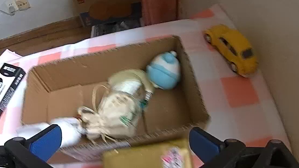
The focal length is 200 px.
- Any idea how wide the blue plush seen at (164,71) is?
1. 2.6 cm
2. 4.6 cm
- 2. 4.6 cm
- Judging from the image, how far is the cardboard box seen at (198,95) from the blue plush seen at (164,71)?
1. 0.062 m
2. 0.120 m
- 1. 0.062 m
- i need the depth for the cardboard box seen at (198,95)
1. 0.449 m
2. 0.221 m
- 2. 0.221 m
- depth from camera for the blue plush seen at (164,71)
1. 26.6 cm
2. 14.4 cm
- 1. 26.6 cm
